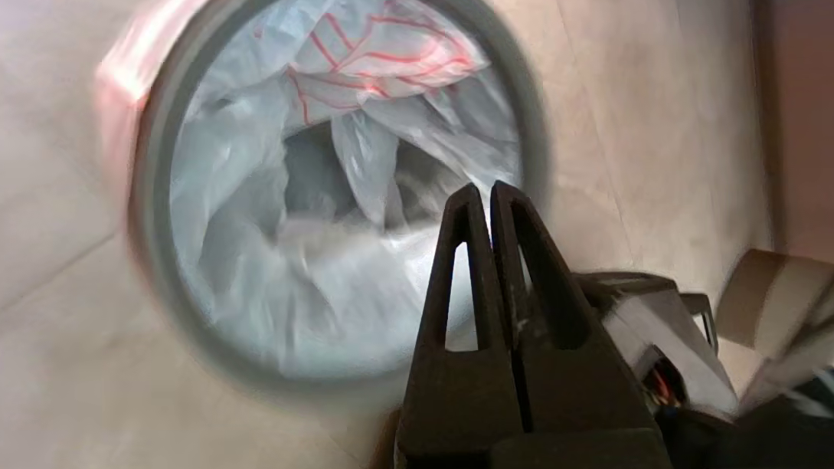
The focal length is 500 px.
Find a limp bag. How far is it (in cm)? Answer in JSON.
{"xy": [388, 149], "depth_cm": 38.0}
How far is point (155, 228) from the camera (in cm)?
19.6
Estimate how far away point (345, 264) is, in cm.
28.9
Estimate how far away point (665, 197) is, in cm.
102.0
